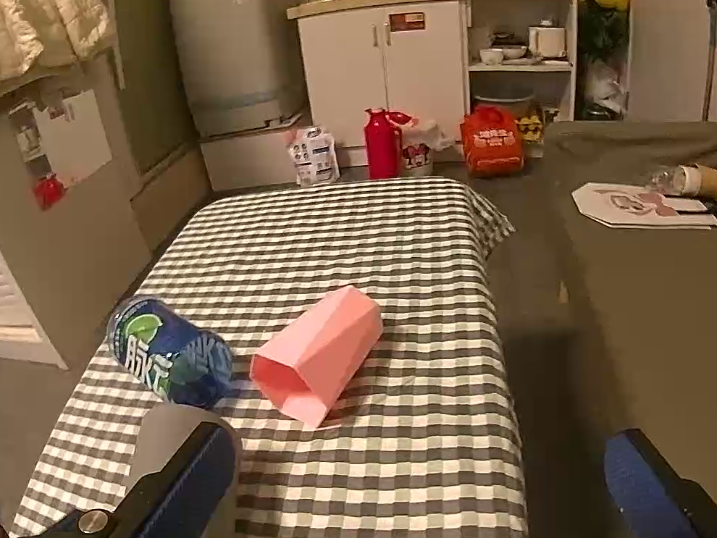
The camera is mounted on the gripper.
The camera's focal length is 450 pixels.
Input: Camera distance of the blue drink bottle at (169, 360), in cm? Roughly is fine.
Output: Around 28 cm.
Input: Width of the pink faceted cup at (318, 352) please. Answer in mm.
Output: I'd say 59 mm.
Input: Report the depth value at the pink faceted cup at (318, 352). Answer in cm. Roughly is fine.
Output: Depth: 28 cm.
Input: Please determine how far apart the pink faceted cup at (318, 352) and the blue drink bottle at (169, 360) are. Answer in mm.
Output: Just about 111 mm.
